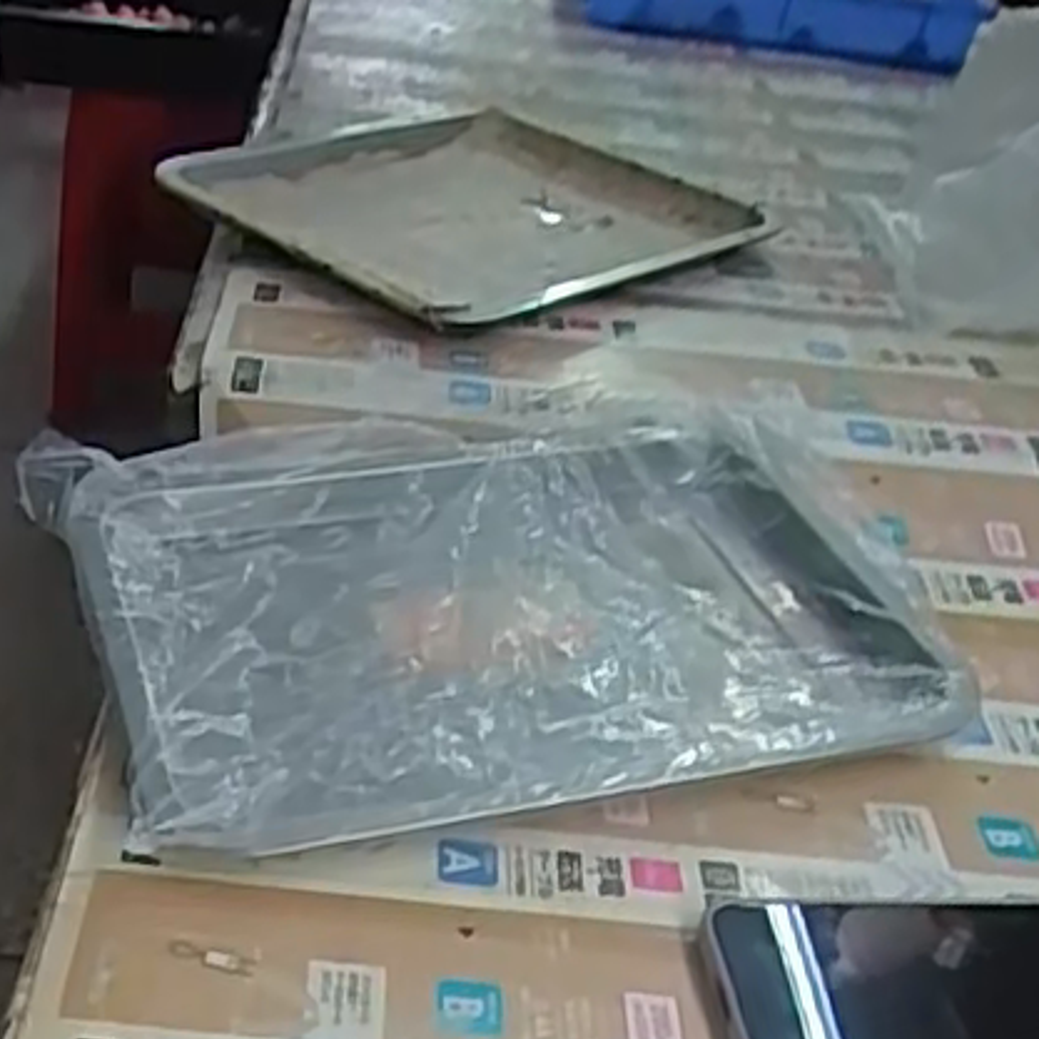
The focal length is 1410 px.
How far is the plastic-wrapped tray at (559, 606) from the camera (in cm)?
54.1
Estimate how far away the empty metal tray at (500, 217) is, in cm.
82.3
